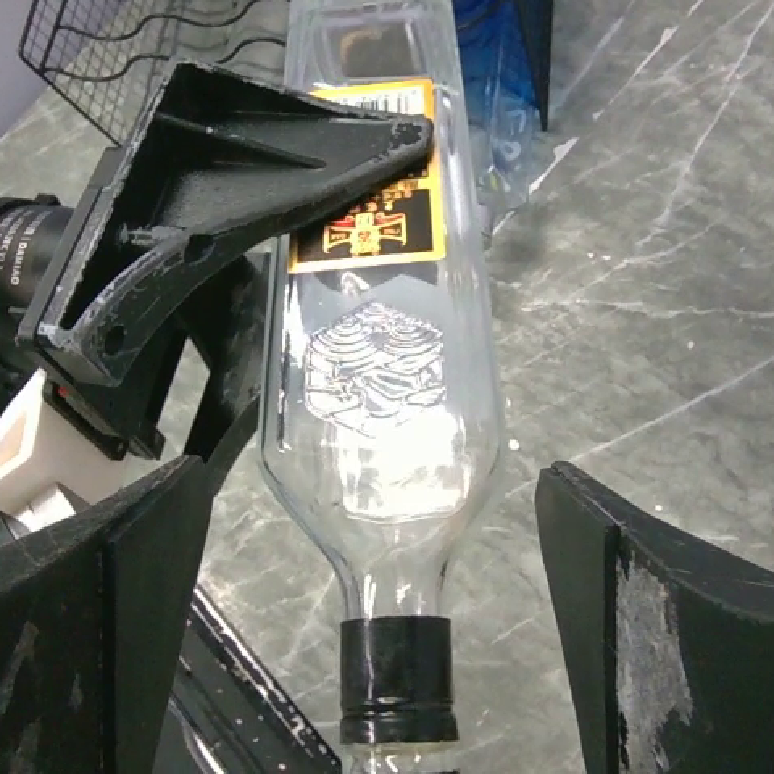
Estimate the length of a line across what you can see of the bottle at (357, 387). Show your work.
True size ≈ 6.2 cm
Edges: (265, 387), (499, 387)
Size in pixels = 499 − 265 = 234 px
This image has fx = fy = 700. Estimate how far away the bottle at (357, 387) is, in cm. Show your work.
Distance from the camera = focal length × true size / size in pixels = 700 × 6.2 / 234 = 18.5 cm
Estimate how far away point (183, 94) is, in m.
0.207
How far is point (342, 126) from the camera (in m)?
0.212
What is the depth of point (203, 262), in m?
0.190
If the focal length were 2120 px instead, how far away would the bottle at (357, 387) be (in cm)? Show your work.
Distance from the camera = focal length × true size / size in pixels = 2120 × 6.2 / 234 = 56.2 cm
